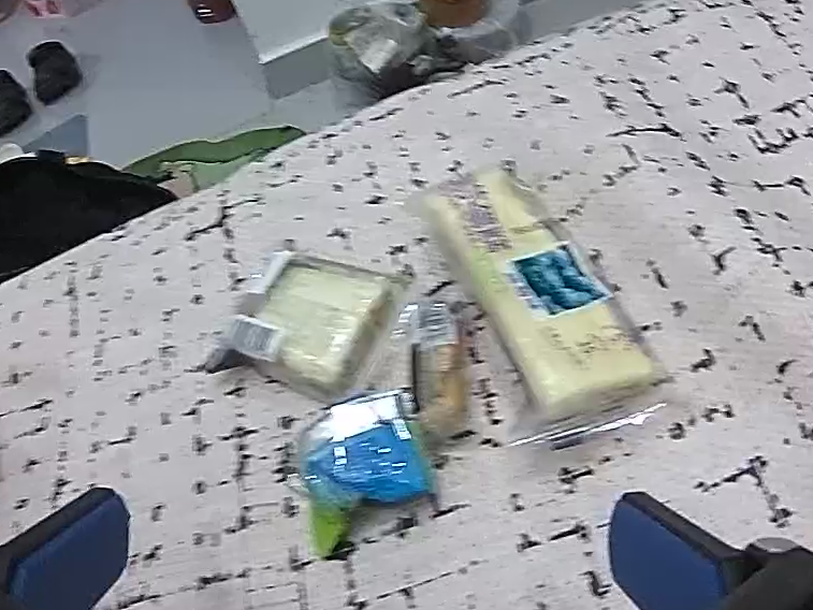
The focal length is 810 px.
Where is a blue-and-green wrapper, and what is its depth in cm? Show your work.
Location: (362, 468)
Edges: (304, 490), (422, 449)
Size in pixels = √((422 − 304)² + (490 − 449)²) = 125 px
Physical size ≈ 4.4 cm
Depth = focal length × physical size / size in pixels = 810 × 4.4 / 125 = 28.5 cm
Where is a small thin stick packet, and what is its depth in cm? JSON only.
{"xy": [437, 366], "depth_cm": 28.9}
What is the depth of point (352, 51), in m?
1.20
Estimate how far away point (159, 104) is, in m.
1.57
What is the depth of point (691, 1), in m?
0.39
